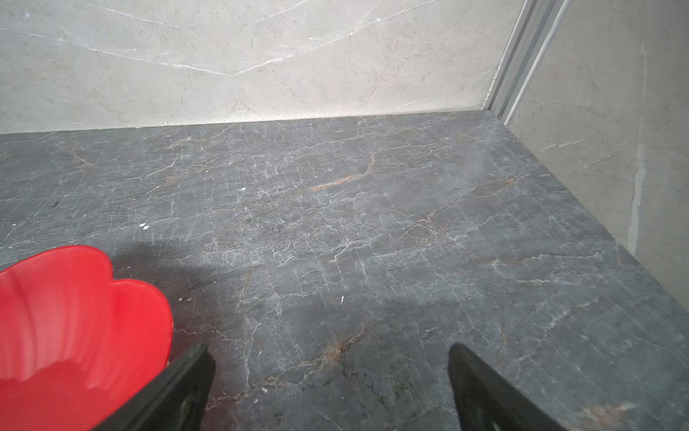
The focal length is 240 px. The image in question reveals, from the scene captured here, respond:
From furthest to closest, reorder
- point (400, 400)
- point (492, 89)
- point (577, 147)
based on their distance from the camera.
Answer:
point (492, 89) > point (577, 147) > point (400, 400)

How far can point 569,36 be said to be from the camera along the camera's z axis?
11.96 inches

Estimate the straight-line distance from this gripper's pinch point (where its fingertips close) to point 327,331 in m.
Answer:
0.096

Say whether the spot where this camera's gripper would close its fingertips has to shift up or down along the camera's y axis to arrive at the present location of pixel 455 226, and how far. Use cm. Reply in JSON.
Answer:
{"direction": "up", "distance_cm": 3.7}

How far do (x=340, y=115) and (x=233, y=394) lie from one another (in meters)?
0.389

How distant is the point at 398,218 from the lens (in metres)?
0.253

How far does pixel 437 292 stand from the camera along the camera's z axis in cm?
20.0

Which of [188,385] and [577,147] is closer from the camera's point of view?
[188,385]

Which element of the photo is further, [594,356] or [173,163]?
[173,163]

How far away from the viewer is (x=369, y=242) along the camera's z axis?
0.236 metres

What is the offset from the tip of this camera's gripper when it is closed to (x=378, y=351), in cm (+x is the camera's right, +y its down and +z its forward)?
(3.2, 4.3, 7.9)

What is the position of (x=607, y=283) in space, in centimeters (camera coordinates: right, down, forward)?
(22.4, 5.5, 19.9)

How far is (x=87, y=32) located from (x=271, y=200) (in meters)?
0.359

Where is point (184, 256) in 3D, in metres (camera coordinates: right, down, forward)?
(-0.144, 0.040, 0.231)

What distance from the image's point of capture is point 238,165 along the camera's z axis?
324 mm

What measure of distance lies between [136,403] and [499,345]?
0.205m

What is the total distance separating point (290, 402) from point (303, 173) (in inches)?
8.73

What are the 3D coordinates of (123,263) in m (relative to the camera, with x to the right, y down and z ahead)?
(-0.200, 0.045, 0.229)

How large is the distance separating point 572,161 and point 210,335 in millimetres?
455

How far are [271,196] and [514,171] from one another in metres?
0.295

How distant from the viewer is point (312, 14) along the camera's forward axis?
1.108ft

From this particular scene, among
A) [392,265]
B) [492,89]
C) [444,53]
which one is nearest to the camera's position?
[392,265]

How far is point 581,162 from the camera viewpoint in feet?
1.012

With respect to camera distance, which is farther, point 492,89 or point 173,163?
point 492,89

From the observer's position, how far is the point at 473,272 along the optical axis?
210mm

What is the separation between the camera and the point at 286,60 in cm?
37.2

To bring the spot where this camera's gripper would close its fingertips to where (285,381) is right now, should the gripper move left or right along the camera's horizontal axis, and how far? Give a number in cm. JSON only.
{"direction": "left", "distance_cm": 3.3}
